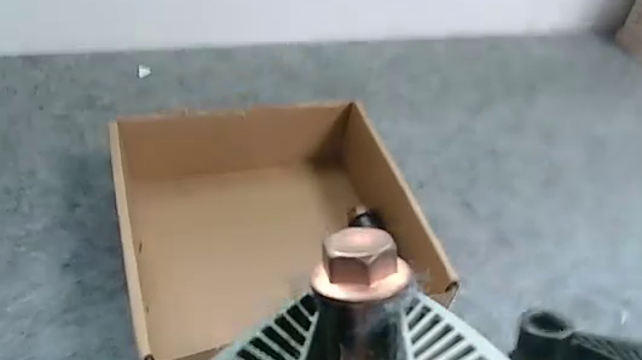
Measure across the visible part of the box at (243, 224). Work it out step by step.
Actual span: about 15.2 cm
Edges: (124, 266), (399, 171)
Span in pixels = sqrt((399 - 124)^2 + (266 - 171)^2) = 291 px
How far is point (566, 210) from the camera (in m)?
0.400
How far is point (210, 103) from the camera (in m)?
0.412
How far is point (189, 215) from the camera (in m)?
0.335
